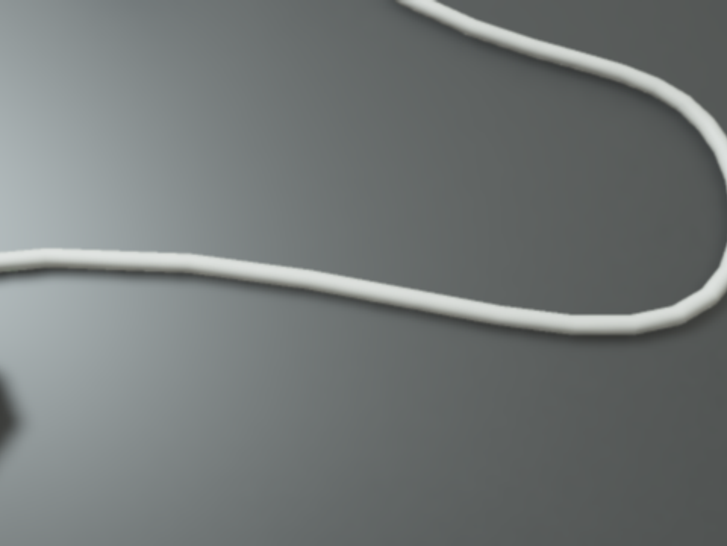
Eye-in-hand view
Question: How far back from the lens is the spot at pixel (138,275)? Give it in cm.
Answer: 23.1

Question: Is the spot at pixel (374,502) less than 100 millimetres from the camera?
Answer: no

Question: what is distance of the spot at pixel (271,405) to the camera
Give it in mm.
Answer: 216

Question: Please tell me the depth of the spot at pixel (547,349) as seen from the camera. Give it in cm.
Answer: 23.0

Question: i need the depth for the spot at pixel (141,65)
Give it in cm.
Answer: 26.7

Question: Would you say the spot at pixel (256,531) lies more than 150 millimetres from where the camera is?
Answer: yes

